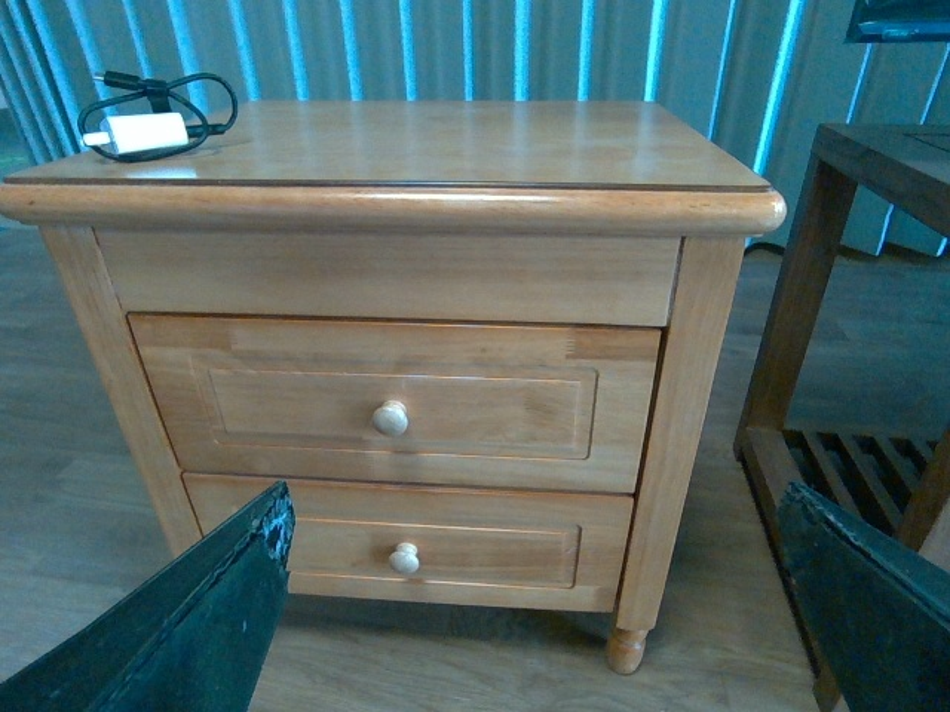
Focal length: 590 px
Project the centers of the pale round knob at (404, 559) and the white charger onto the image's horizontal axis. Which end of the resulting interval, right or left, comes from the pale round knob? right
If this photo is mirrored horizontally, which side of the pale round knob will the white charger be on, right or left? right
